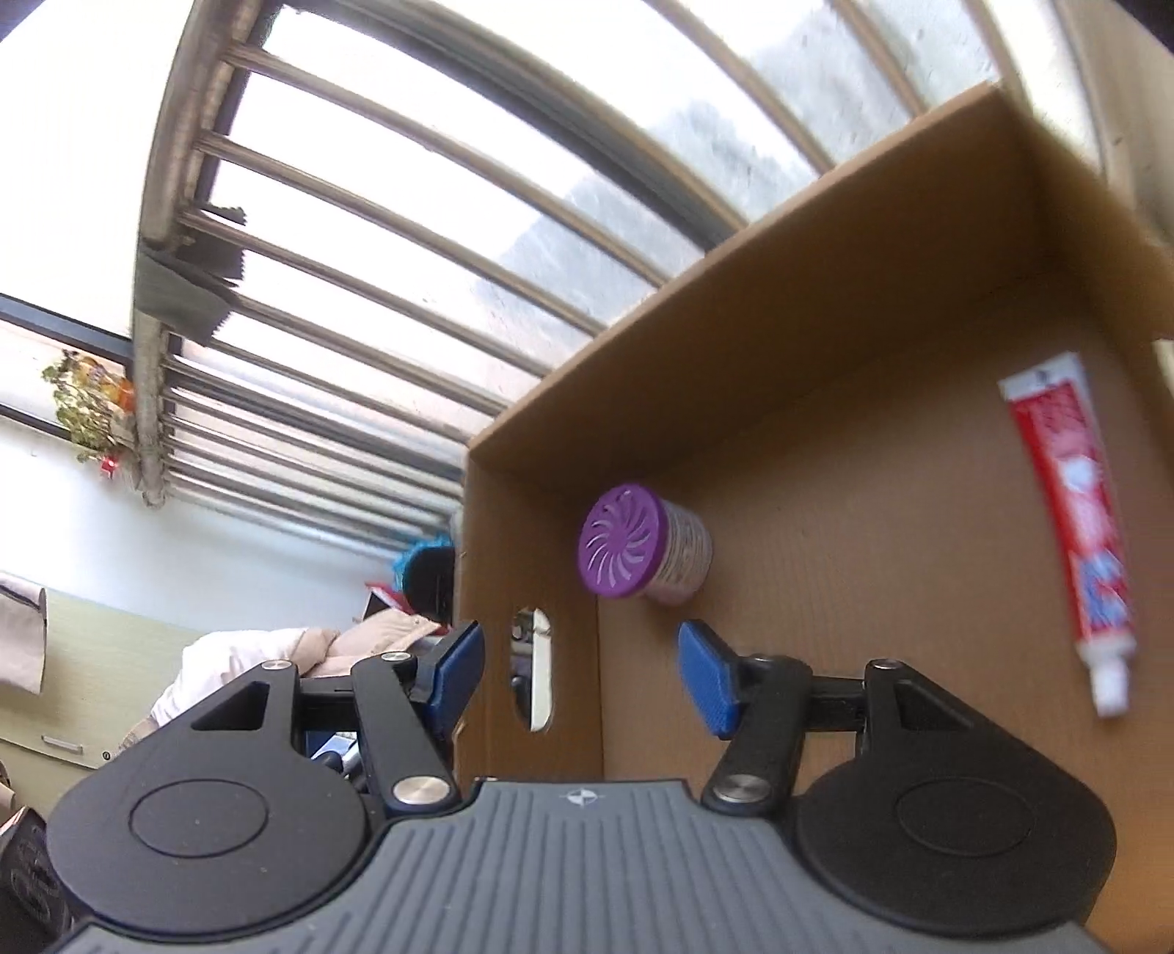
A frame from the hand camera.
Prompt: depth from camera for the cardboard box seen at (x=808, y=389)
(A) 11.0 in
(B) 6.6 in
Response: A

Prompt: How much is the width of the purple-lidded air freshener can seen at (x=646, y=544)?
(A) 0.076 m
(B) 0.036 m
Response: A

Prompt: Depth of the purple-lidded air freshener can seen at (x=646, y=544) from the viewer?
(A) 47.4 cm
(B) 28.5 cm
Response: B

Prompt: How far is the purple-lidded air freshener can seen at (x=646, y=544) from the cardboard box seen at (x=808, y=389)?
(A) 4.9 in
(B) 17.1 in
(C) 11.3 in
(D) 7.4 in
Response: A

